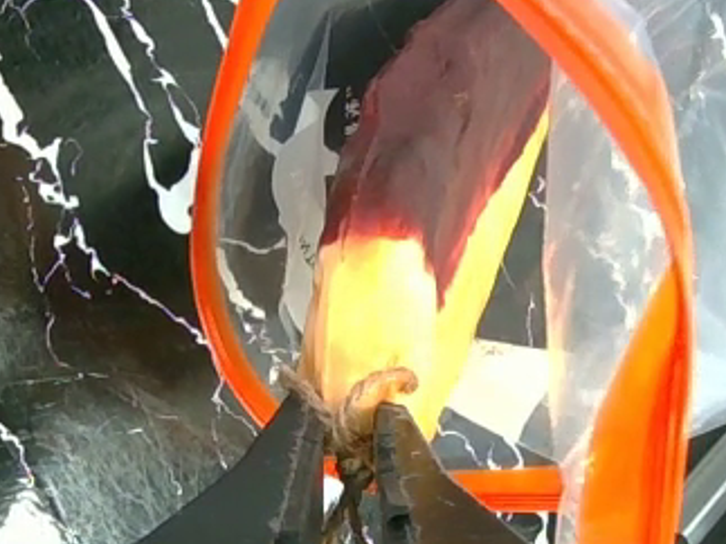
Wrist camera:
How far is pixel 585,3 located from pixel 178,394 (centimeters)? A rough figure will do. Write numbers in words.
Seventeen centimetres.
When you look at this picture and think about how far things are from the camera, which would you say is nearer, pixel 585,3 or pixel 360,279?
Pixel 585,3.
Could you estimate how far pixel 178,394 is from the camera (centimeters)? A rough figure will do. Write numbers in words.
Twenty-five centimetres.
